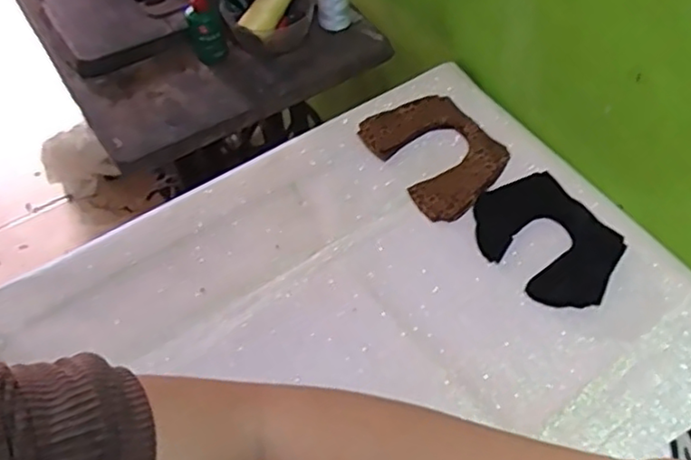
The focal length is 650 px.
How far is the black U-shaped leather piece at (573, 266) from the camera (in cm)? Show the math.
Edge pixels: (480, 195), (602, 300)
Real size ≈ 17.4 cm
Apparent size = sqrt((602 - 480)^2 + (300 - 195)^2) = 161 px
Depth = focal length * real size / apparent size = 650 * 17.4 / 161 = 70.2 cm
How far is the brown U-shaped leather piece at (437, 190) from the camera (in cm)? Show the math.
Edge pixels: (368, 118), (464, 214)
Real size ≈ 16.3 cm
Apparent size = sqrt((464 - 368)^2 + (214 - 118)^2) = 136 px
Depth = focal length * real size / apparent size = 650 * 16.3 / 136 = 77.9 cm
